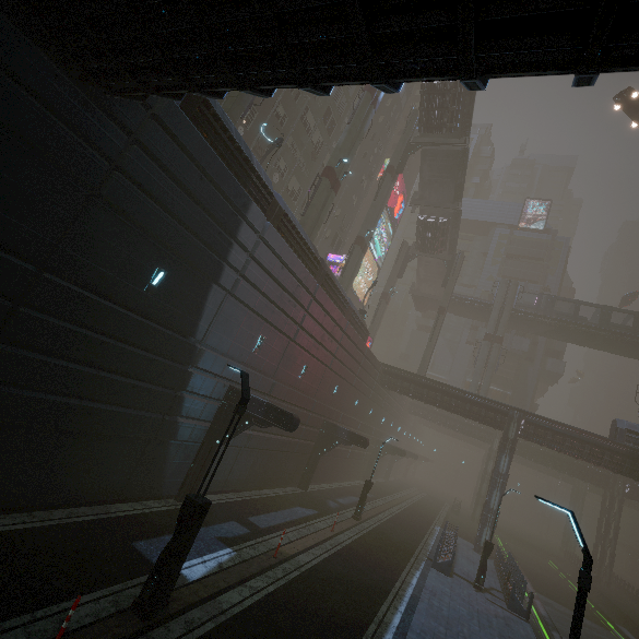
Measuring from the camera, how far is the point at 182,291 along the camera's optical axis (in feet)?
41.0

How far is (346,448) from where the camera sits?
33.3 meters

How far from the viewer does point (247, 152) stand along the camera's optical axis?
46.2 feet

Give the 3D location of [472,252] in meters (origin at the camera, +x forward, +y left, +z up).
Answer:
(67.13, -30.07, 13.17)

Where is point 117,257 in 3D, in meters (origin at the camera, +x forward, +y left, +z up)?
(10.23, 5.81, 1.82)

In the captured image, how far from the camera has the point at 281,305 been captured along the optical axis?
17.5 metres

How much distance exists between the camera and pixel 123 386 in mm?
11312

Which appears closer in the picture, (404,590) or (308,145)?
(404,590)

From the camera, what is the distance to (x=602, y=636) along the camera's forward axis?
24.8 m

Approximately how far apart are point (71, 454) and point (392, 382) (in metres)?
29.3

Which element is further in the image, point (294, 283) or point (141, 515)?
point (294, 283)

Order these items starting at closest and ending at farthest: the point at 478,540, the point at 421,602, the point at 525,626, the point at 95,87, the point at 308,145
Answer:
the point at 95,87 → the point at 421,602 → the point at 525,626 → the point at 478,540 → the point at 308,145

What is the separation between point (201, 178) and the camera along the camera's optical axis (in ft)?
38.2

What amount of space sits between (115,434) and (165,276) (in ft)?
17.4

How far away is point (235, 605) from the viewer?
969 centimetres

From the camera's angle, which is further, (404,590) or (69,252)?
(404,590)

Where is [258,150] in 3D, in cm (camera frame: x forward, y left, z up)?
(2817, 492, 1382)

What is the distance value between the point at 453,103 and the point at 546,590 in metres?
45.2

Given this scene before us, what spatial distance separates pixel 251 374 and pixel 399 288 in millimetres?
63456

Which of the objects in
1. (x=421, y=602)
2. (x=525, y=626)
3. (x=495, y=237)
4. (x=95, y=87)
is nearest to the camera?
(x=95, y=87)

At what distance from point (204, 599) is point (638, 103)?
164ft

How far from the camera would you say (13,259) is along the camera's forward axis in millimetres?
8102

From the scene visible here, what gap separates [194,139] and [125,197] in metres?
3.04
